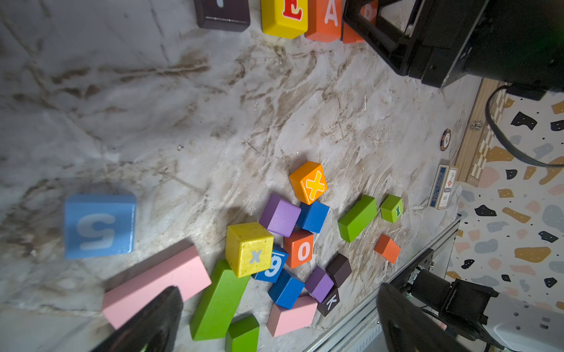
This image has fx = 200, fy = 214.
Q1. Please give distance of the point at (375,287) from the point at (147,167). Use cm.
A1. approximately 41.0 cm

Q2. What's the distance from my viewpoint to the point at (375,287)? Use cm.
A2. approximately 37.1 cm

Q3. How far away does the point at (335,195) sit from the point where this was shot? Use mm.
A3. approximately 241 mm

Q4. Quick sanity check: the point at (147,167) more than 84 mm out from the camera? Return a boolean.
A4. true

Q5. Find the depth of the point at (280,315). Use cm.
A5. approximately 21.3 cm

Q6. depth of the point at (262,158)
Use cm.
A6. approximately 17.4 cm

